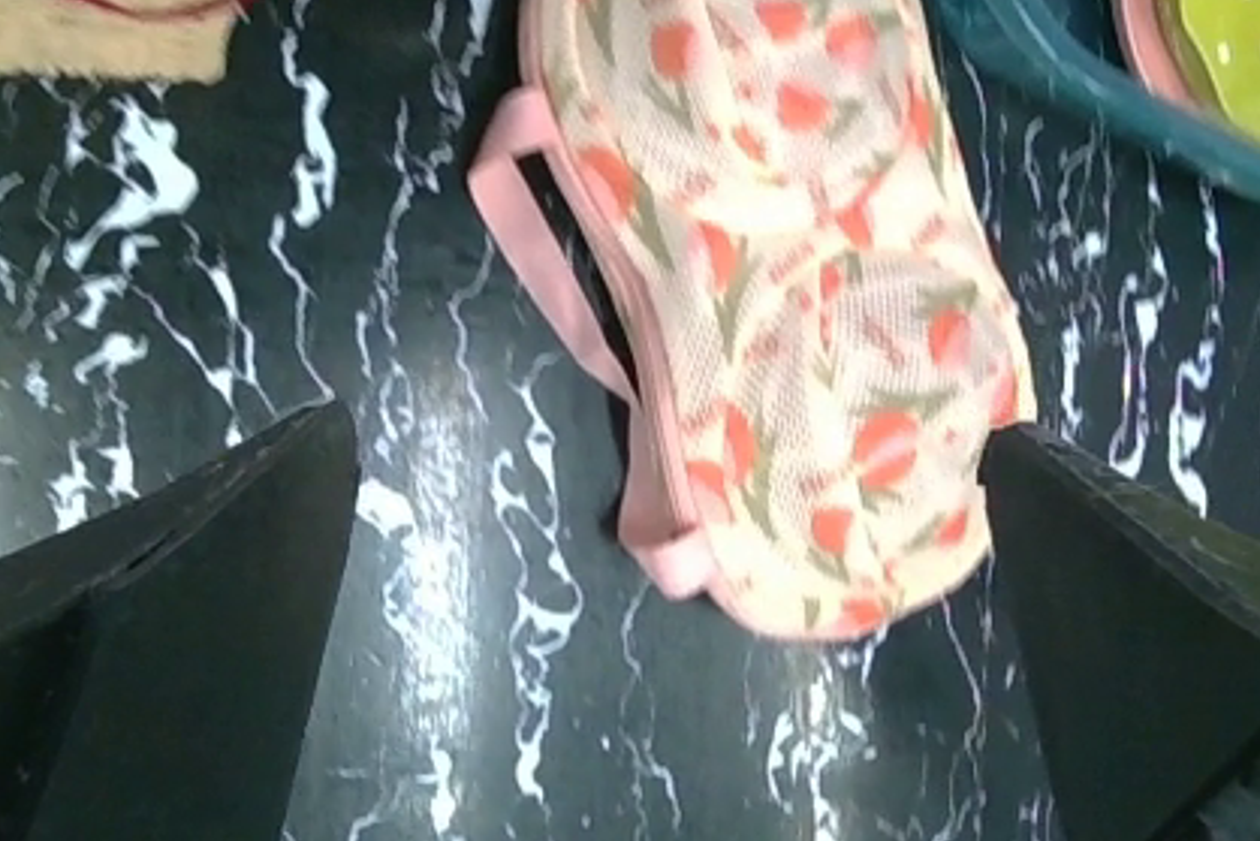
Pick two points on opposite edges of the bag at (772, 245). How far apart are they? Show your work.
True size ≈ 17.6 cm
Opposite edges: (563, 335), (959, 165)
Apparent size = √((959 − 563)² + (335 − 165)²) = 431 px
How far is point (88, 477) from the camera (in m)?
0.384
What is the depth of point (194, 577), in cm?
9.8
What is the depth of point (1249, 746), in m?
0.080
